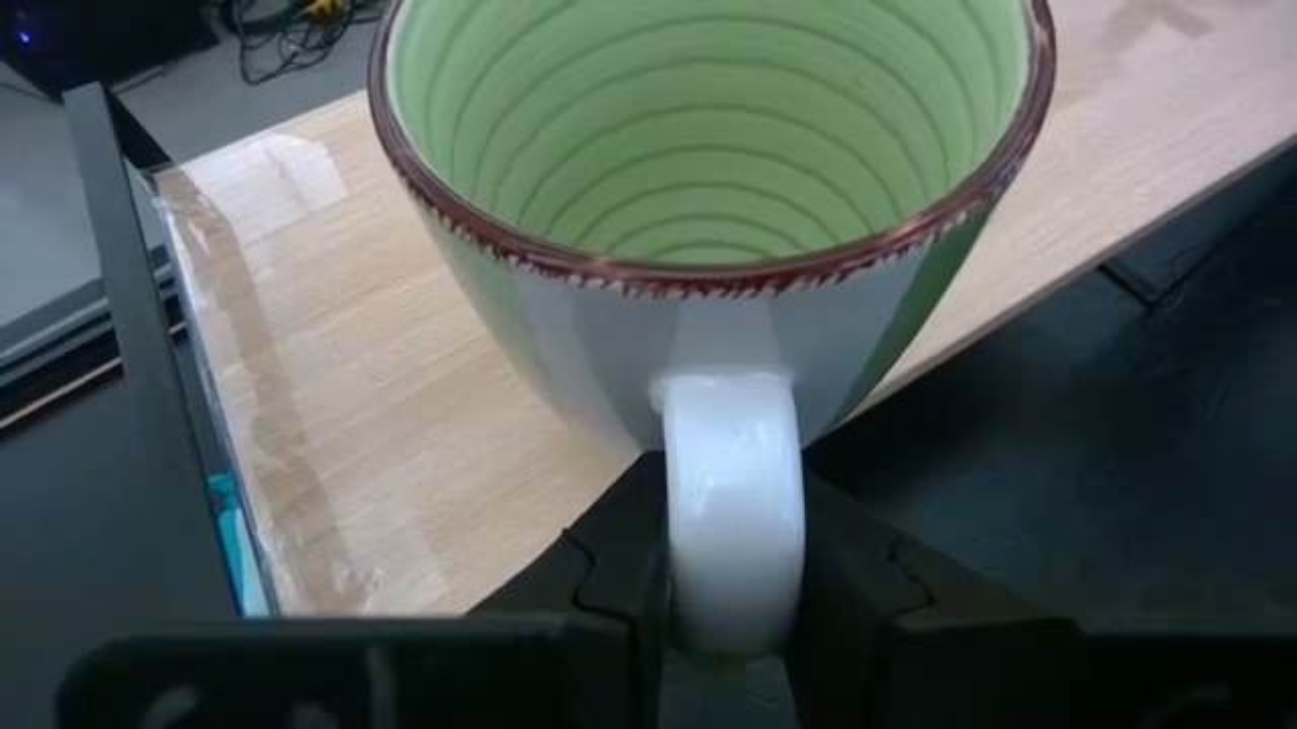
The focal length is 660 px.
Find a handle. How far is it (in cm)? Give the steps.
Location: (736, 513)
Edges: (723, 372), (747, 654)
Span in the image = √((747 − 723)² + (654 − 372)²) = 283 px
Real span ≈ 3.6 cm
Distance from the camera = focal length × real span / span in the image = 660 × 3.6 / 283 = 8.4 cm
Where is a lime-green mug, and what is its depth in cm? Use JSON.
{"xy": [710, 173], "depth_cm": 14.8}
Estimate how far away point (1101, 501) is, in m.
0.305
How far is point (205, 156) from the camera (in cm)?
22.5
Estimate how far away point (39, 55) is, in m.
1.610
